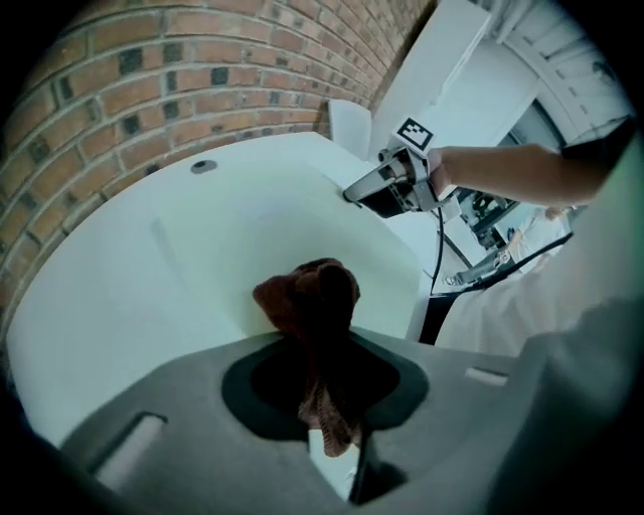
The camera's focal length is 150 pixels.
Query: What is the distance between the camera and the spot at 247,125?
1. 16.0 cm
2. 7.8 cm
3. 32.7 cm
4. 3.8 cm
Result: 3. 32.7 cm
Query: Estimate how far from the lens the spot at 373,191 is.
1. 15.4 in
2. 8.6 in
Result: 2. 8.6 in
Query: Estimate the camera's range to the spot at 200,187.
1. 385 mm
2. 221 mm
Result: 2. 221 mm
